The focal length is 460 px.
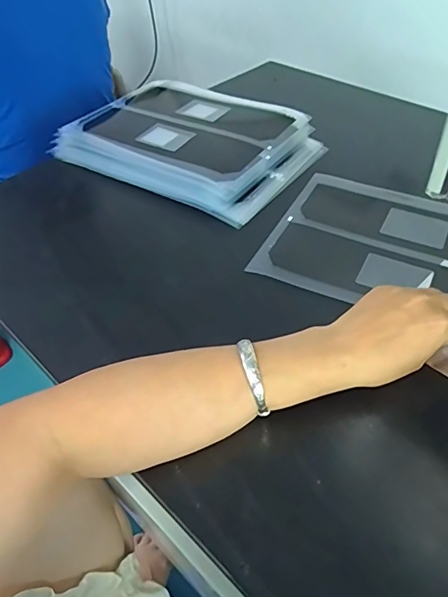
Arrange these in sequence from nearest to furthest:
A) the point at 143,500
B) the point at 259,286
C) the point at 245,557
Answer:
the point at 245,557, the point at 143,500, the point at 259,286

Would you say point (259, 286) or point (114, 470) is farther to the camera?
point (259, 286)

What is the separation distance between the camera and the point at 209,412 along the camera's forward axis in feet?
1.08

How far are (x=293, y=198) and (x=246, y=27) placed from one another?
3.914 ft

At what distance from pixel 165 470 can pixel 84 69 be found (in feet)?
2.58

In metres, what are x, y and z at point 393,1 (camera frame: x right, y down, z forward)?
(0.489, -0.854, 1.332)

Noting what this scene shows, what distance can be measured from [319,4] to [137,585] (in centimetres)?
150.1

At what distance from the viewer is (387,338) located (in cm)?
35.4

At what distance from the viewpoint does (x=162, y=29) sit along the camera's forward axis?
1.48 metres

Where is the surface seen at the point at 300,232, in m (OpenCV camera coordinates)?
(0.087, -0.074, 0.523)

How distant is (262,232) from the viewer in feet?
1.74

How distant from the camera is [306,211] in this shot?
0.55m

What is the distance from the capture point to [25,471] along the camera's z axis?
0.28 m

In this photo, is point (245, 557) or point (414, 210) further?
point (414, 210)

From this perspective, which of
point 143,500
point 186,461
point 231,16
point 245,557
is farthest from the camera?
point 231,16

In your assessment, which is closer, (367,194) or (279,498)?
(279,498)

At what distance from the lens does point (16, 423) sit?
292 mm

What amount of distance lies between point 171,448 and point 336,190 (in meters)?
0.39

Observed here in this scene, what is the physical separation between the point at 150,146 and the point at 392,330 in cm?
39.5

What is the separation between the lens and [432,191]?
0.33 meters

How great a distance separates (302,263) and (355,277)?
0.06 meters

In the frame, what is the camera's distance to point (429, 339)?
13.91 inches

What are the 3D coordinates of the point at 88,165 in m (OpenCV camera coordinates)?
(-0.179, -0.175, 0.610)
